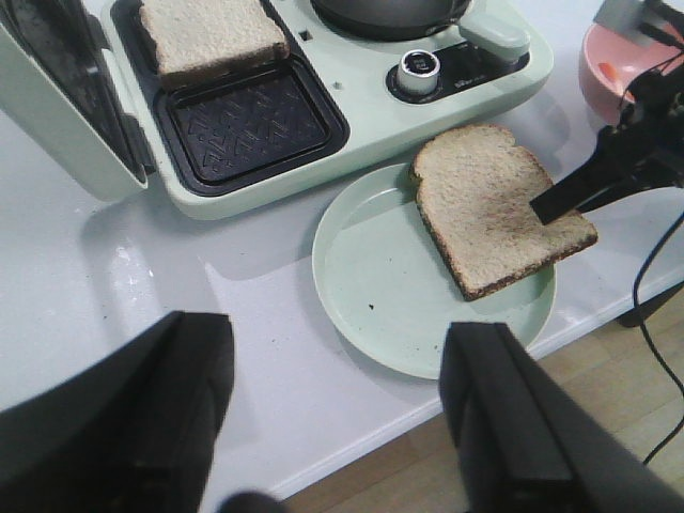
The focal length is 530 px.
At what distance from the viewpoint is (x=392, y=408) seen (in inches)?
14.56

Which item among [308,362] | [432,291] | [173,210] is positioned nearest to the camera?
[308,362]

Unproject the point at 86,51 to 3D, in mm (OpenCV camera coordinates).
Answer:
(-182, -129, 376)

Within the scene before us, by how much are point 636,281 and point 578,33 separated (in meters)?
0.29

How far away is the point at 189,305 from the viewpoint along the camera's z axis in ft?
1.33

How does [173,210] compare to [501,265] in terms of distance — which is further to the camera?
[173,210]

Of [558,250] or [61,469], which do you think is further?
[558,250]

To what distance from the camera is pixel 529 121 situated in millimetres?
507

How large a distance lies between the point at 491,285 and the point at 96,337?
29.5 centimetres

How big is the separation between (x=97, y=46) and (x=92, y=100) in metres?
0.10

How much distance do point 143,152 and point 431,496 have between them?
95.5 centimetres

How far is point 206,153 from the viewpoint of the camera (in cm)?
40.9

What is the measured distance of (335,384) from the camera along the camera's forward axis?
37.7 cm

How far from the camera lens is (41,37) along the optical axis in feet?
0.93

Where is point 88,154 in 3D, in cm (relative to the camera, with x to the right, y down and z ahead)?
(-14.1, -4.4, 29.4)

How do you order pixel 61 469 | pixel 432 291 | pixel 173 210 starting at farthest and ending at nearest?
pixel 173 210 > pixel 432 291 > pixel 61 469

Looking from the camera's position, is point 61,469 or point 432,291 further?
point 432,291

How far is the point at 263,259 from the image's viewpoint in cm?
42.5

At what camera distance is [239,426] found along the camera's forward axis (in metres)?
0.36

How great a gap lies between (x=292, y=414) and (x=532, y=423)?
1.005ft

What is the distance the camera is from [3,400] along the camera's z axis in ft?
1.20

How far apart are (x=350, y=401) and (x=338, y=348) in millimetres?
38

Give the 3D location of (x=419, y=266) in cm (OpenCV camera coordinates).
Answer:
(6.2, 2.6, 42.3)
